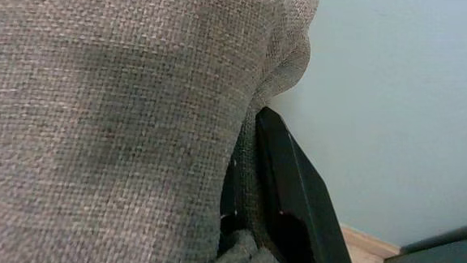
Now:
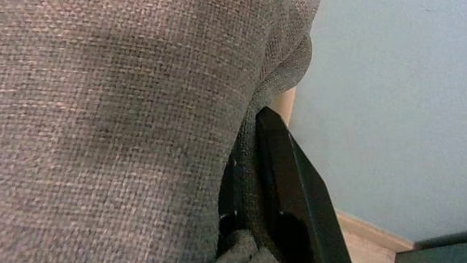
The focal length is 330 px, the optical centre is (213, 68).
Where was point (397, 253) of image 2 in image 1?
[385, 259]
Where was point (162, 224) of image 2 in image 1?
moved
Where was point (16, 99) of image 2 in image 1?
moved
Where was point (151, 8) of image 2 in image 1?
moved
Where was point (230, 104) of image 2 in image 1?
moved
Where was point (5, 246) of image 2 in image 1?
moved
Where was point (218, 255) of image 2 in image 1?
on the gripper
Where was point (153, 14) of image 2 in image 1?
moved
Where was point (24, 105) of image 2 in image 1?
moved
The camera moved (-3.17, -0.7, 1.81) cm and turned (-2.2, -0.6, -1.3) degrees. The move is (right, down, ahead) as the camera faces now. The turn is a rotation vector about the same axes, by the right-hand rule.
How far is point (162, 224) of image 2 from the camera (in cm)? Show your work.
Match in image 1: it moved, so can't triangulate
Depth ≈ 5.7 cm
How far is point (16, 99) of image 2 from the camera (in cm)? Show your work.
Match in image 1: it moved, so can't triangulate
Depth ≈ 5.9 cm
